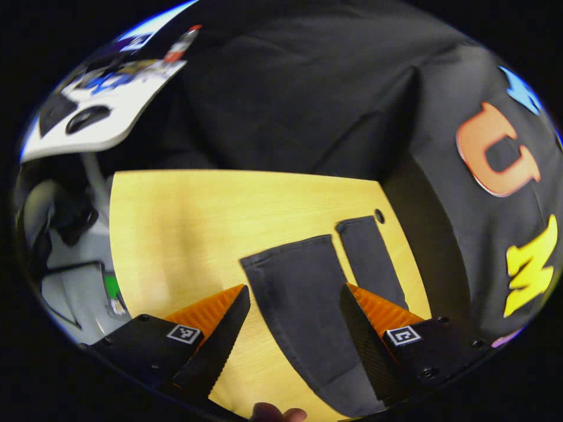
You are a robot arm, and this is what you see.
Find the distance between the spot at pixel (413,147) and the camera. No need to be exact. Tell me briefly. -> 47 centimeters.
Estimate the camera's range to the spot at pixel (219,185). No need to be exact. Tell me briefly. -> 30 centimeters, roughly.
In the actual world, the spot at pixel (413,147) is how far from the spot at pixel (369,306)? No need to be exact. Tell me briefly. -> Approximately 61 centimeters.
